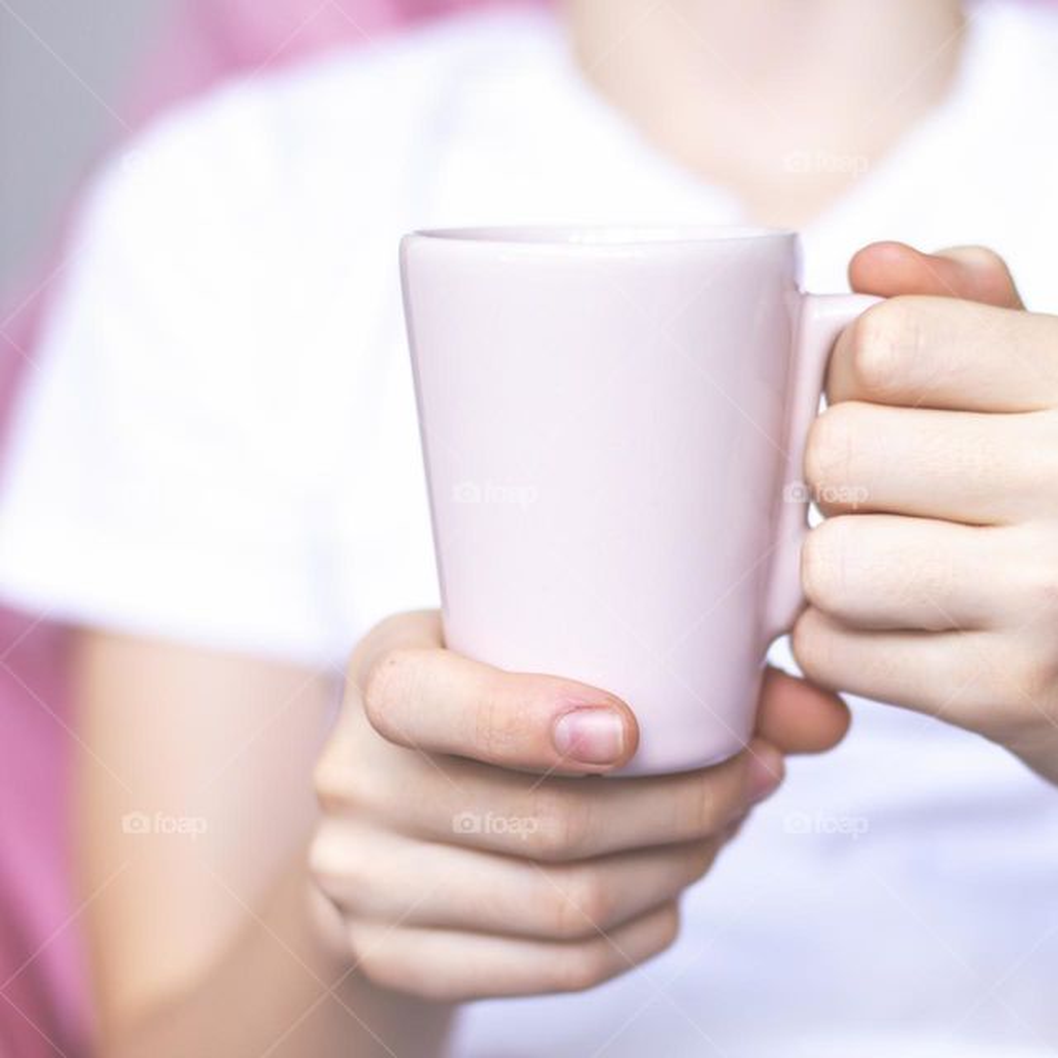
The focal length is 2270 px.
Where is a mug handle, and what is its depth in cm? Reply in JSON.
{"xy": [802, 417], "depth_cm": 48.1}
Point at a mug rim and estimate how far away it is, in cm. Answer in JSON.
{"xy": [597, 235], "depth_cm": 50.5}
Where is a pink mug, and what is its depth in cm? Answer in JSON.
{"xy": [620, 457], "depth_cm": 44.9}
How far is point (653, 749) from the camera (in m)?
0.473
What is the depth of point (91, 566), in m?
0.682
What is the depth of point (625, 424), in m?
0.446
